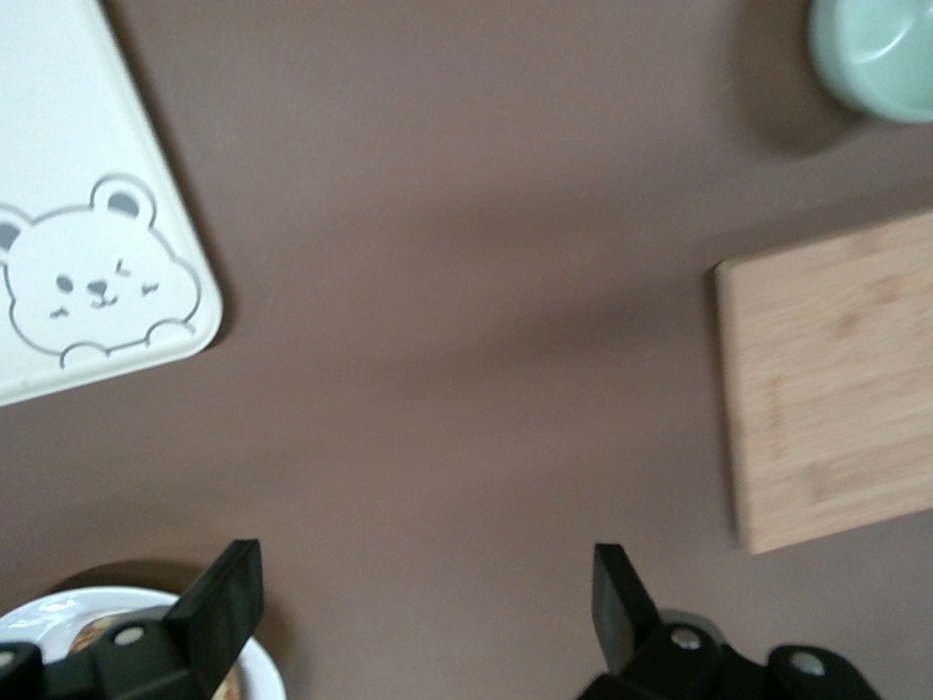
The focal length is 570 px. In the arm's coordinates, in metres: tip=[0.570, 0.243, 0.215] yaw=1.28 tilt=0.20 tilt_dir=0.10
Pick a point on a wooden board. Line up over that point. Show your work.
Wooden board: pixel (824, 320)
Going straight down, the gripper lands at: (423, 342)
Gap right in the image ≈ 0.273 m
Gap up in the image ≈ 0.010 m
Image right, in the arm's axes = (cos(yaw), sin(yaw)) = (cos(1.28), sin(1.28)) = (0.287, 0.958)
Image up, in the arm's axes = (-sin(yaw), cos(yaw)) = (-0.958, 0.287)
Move = gap right × image right + gap up × image up = 0.273 × (0.287, 0.958) + 0.010 × (-0.958, 0.287) = (0.069, 0.264) m
Target = tip + move = (0.570, 0.243) + (0.069, 0.264) = (0.639, 0.507) m
Distance to move = √(0.069² + 0.264²) = 0.273 m
Lined up to begin with (within 0.02 m)? 0.273 ≥ 0.02, so no
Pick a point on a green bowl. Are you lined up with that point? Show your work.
Green bowl: pixel (869, 44)
Going straight down, the gripper lands at: (423, 342)
Gap right in the image ≈ 0.270 m
Gap up in the image ≈ 0.178 m
Image right, in the arm's axes = (cos(yaw), sin(yaw)) = (cos(1.28), sin(1.28)) = (0.287, 0.958)
Image up, in the arm's axes = (-sin(yaw), cos(yaw)) = (-0.958, 0.287)
Move = gap right × image right + gap up × image up = 0.270 × (0.287, 0.958) + 0.178 × (-0.958, 0.287) = (-0.093, 0.310) m
Target = tip + move = (0.570, 0.243) + (-0.093, 0.310) = (0.477, 0.553) m
Distance to move = √((-0.093)² + 0.310²) = 0.324 m
Lined up (within 0.02 m)? 0.324 ≥ 0.02, so no
